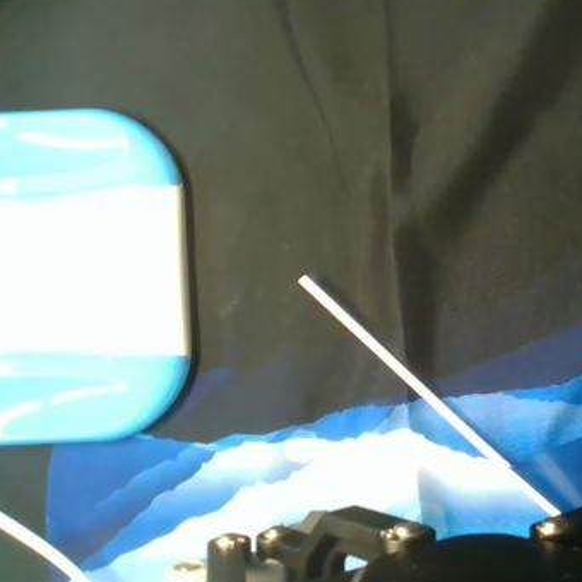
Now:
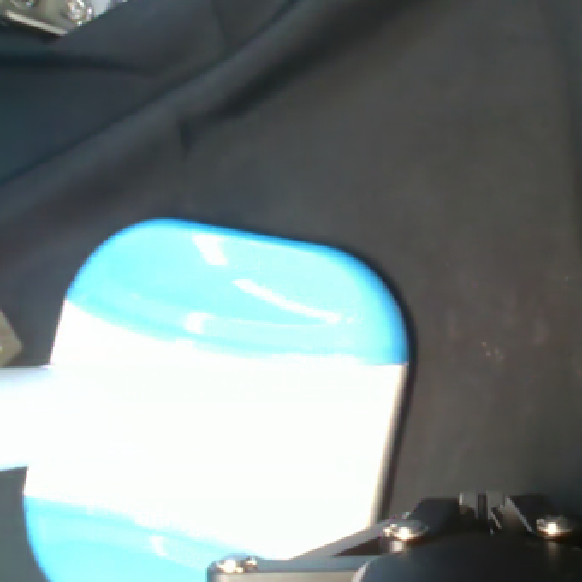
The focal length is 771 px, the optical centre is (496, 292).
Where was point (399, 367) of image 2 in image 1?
[176, 187]
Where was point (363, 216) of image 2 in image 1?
[118, 82]
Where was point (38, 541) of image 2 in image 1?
out of view
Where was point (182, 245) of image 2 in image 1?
out of view
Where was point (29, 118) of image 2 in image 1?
out of view
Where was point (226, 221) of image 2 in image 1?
[0, 110]
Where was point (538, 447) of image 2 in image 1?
[301, 227]
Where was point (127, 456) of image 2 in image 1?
out of view
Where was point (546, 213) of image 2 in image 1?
[266, 51]
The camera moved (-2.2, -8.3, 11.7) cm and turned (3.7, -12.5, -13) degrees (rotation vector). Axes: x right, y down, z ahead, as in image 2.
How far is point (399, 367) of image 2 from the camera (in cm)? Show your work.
In image 1: (176, 187)
Lens distortion: small
Corrected for the turn = (176, 187) rotated by (-3.7, 12.5, 13) degrees = (384, 196)
Disparity in y = 196 − 367 = -171 px
Pixels from centre = 196 − 292 = -96 px
Depth = (focal length × move down − pixels from centre × move ahead) / disparity = (771 × (-8.3) − (-96) × 11.7) / (-171) = (-6399.3 − (-1123.2)) / (-171) = -5276.1 / (-171) = 30.9 cm
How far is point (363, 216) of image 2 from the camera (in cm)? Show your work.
In image 1: (118, 82)
Lens distortion: small
Corrected for the turn = (118, 82) rotated by (-3.7, 12.5, 13) degrees = (358, 93)
Disparity in y = 93 − 216 = -123 px
Pixels from centre = 93 − 292 = -199 px
Depth = (focal length × move down − pixels from centre × move ahead) / disparity = (771 × (-8.3) − (-199) × 11.7) / (-123) = (-6399.3 − (-2328.3)) / (-123) = -4071 / (-123) = 33.1 cm
